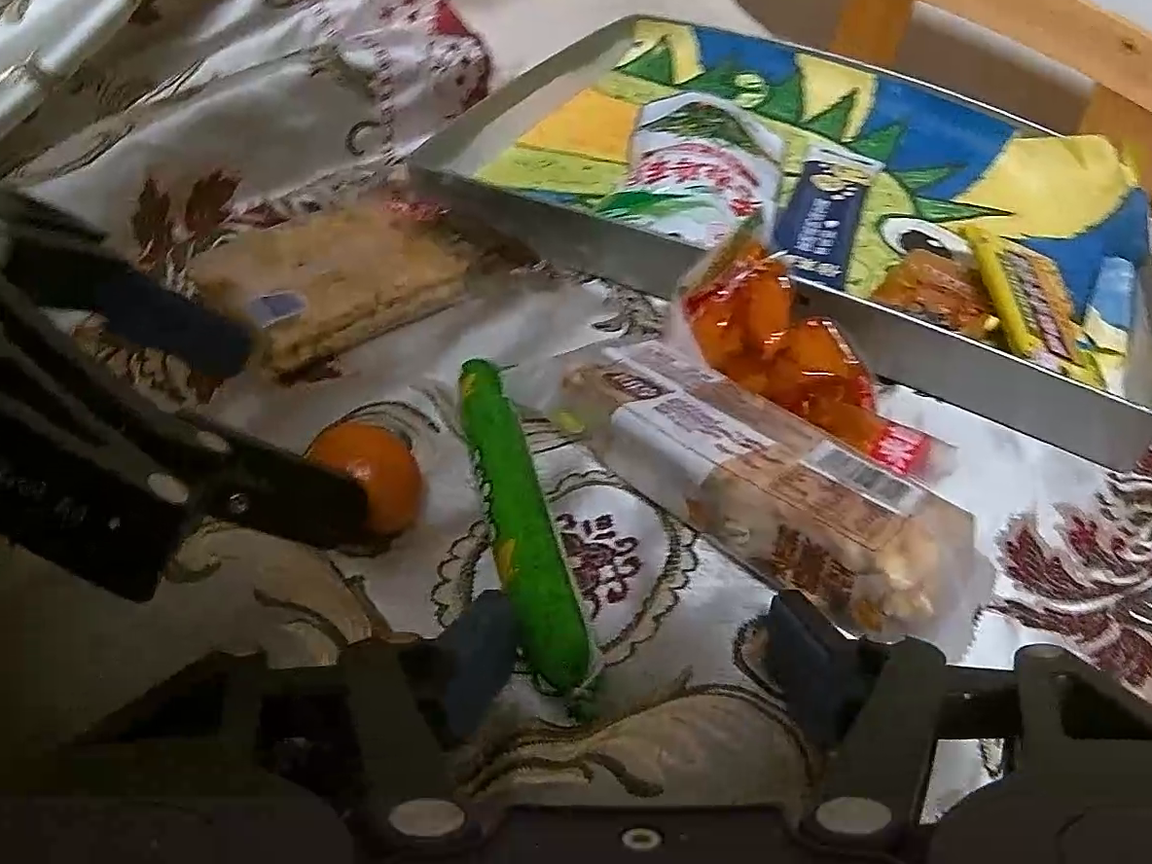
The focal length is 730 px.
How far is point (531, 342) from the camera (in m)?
0.269
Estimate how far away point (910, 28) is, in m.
0.442
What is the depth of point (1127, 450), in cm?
24.3
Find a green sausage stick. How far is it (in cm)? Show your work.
Position in the image: (527, 554)
Endpoints: (493, 534), (550, 516)
Apparent size = sqrt((550 - 493)^2 + (534 - 516)^2) = 60 px
Actual size ≈ 1.5 cm
Depth = focal length * actual size / apparent size = 730 * 1.5 / 60 = 18.2 cm
